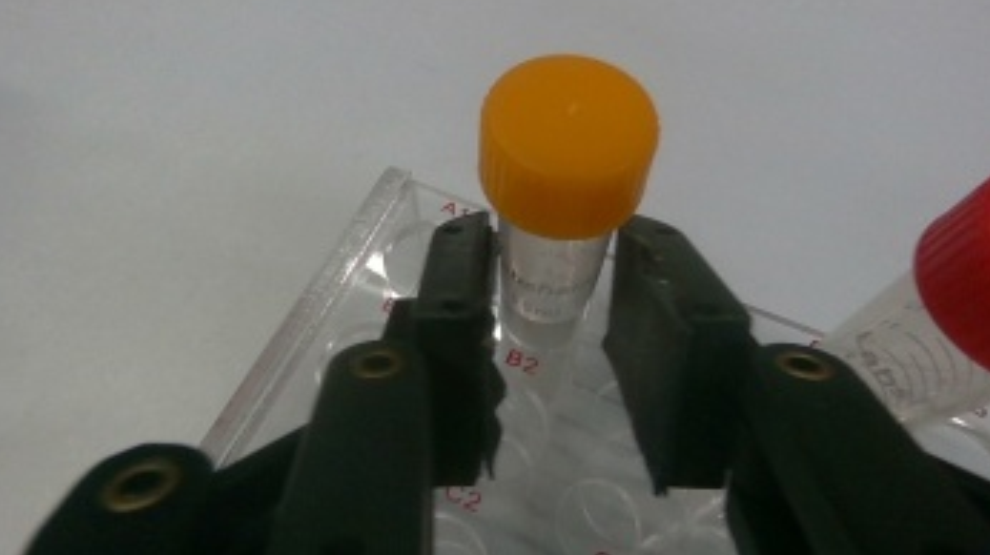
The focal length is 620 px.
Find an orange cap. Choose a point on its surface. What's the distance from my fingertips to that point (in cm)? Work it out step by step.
Where the fingertips would meet: at (540, 270), depth ~ 11.2 cm
Orange cap: at (570, 130), depth ~ 5.9 cm
Forward = object depth - fingertip depth = 5.9 - 11.2 = -5.3 cm
Right of the fingertips ~ -0.1 cm
Down from the fingertips ~ -1.6 cm
Total distance = sqrt(forward**2 + right**2 + down**2) = sqrt((-5.3)**2 + (-0.1)**2 + (-1.6)**2) = 5.5 cm
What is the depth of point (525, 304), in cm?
9.1
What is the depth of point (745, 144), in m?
0.23
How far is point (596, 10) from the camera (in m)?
0.27
